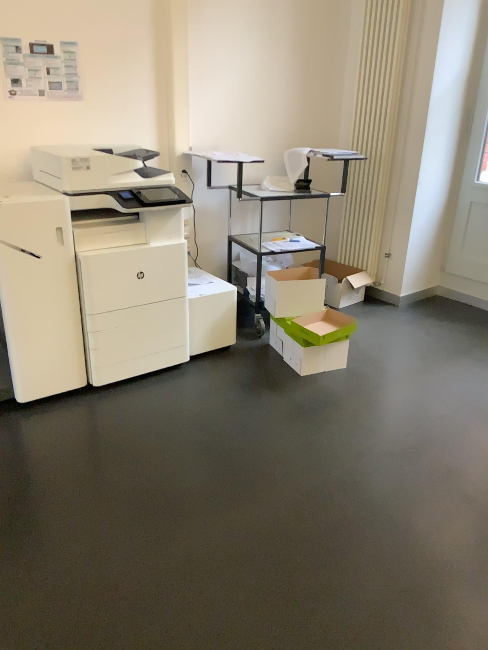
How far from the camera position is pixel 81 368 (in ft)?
9.07

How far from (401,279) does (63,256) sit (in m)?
2.56

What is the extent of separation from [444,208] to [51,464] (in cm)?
340

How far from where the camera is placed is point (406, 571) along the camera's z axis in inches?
70.9

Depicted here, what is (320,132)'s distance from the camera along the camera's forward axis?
421 cm

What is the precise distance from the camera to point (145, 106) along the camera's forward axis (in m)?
3.29

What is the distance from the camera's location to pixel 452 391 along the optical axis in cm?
294

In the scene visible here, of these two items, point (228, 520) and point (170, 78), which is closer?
point (228, 520)

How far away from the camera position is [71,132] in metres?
3.07

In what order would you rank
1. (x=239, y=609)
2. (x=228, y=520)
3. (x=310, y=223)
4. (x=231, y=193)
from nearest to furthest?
(x=239, y=609), (x=228, y=520), (x=231, y=193), (x=310, y=223)

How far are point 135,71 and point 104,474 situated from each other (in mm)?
2319

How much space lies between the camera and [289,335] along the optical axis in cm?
311

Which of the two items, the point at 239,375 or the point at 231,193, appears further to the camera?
the point at 231,193

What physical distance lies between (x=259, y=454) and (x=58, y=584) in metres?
0.97

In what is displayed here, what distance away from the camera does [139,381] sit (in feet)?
9.72

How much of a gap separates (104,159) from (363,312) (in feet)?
7.14

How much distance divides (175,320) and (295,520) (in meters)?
1.34

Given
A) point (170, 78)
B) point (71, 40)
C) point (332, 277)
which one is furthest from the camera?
point (332, 277)

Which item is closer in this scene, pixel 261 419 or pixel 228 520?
pixel 228 520

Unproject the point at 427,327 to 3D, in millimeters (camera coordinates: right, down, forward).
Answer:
(1291, 68, 3775)

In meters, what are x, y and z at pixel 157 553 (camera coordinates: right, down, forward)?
(-0.29, 0.81, 1.85)

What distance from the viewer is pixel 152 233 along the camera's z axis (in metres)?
2.80

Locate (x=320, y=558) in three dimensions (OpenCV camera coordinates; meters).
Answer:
(0.26, 0.82, 1.84)
